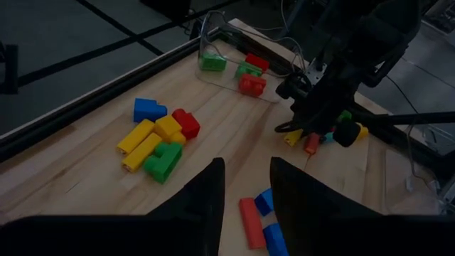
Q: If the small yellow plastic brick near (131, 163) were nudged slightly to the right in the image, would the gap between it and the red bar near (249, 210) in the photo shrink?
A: yes
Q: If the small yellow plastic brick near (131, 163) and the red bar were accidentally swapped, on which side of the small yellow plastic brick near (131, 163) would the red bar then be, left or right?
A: left
